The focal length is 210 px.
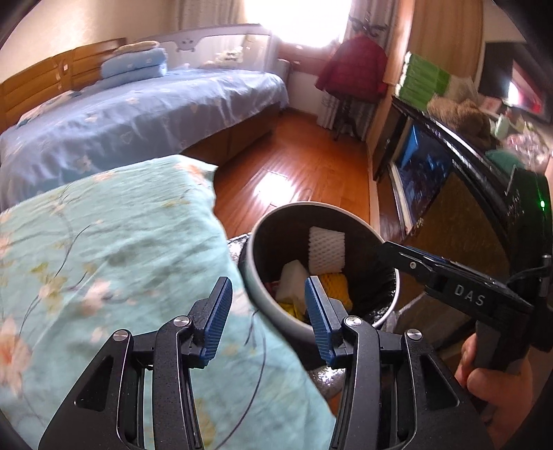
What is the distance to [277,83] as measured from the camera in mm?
1296

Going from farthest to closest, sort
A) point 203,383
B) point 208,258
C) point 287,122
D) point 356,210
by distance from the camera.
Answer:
point 287,122, point 356,210, point 208,258, point 203,383

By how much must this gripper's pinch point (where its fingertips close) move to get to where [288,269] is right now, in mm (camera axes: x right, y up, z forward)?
(36, -31, 206)

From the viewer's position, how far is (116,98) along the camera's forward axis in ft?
1.549

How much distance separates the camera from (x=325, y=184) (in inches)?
49.39

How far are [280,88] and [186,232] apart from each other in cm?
152.5

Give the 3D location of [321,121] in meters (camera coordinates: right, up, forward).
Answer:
(0.602, 1.163, 2.082)

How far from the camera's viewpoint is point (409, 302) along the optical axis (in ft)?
1.510

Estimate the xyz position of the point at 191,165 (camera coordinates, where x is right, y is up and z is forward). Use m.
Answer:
(-0.123, 0.103, 0.327)

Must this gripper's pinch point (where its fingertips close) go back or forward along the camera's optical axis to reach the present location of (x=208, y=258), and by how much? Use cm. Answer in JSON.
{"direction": "forward", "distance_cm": 6.9}

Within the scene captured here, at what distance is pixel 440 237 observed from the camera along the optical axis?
351mm

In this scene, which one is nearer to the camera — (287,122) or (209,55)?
(209,55)

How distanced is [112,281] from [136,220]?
82mm

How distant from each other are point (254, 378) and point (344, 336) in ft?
0.305

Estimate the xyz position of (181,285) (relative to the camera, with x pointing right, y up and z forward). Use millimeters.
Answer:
(-76, -51, 175)

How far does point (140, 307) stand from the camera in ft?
0.504

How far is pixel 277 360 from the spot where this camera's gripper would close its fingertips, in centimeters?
7.3

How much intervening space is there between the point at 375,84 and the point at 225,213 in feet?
5.457

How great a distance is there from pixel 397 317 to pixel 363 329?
50.7 cm

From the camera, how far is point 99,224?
0.207 meters

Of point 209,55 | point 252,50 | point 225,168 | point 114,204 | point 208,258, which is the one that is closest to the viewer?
point 208,258

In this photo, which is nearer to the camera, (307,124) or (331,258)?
(331,258)

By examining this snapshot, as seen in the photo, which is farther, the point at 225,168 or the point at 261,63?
the point at 261,63

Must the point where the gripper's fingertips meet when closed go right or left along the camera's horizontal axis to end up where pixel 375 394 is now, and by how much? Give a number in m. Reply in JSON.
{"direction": "right", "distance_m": 0.031}

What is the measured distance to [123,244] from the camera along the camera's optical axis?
0.636 feet

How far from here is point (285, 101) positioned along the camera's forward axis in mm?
1493

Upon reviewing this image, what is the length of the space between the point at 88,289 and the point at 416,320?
2.015 feet
